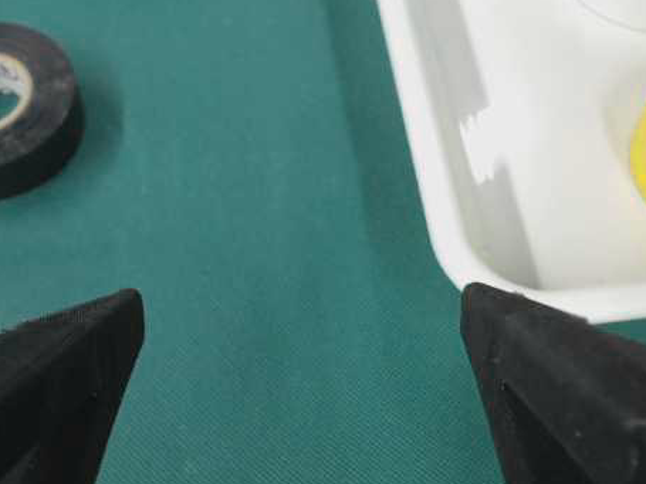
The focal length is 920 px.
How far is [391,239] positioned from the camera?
1.024 feet

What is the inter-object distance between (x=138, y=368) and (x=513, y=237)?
13.1cm

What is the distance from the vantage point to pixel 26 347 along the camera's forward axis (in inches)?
4.59

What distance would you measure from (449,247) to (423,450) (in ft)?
0.202

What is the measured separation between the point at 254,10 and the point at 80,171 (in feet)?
0.320

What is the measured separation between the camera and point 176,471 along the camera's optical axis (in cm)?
26.9

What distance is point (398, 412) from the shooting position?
280 millimetres

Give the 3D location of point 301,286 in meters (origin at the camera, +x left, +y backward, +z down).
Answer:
(0.007, -0.302, 0.014)

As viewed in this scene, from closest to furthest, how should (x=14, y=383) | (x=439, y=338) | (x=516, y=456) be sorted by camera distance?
(x=14, y=383) < (x=516, y=456) < (x=439, y=338)

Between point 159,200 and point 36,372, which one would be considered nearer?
point 36,372

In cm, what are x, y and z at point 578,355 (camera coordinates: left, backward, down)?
(-3.1, -11.1, 1.4)

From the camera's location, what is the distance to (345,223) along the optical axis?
315 mm

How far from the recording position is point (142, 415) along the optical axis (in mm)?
278

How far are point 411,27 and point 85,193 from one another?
0.124m

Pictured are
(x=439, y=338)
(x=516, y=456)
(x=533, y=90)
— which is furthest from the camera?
(x=533, y=90)

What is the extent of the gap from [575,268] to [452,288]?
4.2 cm

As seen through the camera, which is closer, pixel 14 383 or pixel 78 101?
pixel 14 383

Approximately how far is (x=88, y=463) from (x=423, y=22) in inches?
10.04

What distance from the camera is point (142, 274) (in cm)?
30.3

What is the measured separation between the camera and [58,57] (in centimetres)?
32.7

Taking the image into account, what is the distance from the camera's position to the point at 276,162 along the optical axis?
32.8cm

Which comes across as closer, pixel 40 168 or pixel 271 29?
pixel 40 168

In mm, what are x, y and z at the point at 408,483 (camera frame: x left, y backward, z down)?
(-25, -269, 71)
